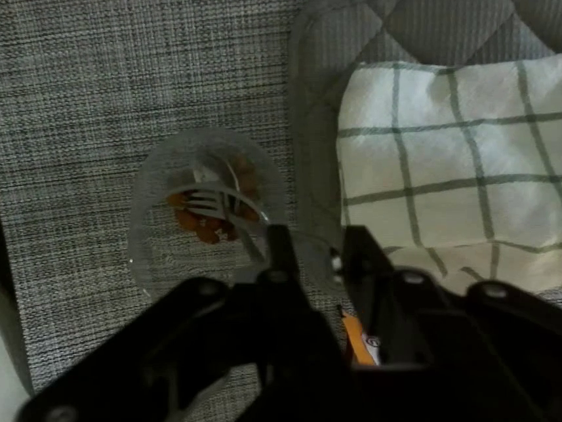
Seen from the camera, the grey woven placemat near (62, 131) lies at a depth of 29.5 centimetres.
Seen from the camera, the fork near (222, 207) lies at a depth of 29.3 centimetres.
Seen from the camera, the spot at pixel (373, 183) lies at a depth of 27.4 centimetres.
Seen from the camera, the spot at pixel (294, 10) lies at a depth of 28.5 centimetres.
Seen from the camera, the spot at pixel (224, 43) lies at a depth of 28.6 centimetres.
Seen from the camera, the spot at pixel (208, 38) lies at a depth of 28.5 centimetres.
